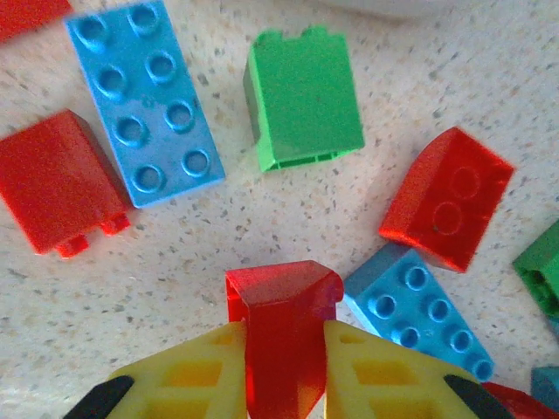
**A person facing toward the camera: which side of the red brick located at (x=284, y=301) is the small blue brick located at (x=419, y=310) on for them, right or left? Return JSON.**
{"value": "left"}

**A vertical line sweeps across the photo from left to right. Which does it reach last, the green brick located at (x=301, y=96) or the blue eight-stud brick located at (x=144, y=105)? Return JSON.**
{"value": "the green brick"}

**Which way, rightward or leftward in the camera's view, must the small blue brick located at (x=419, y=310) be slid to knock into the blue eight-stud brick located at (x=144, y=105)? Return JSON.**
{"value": "leftward"}

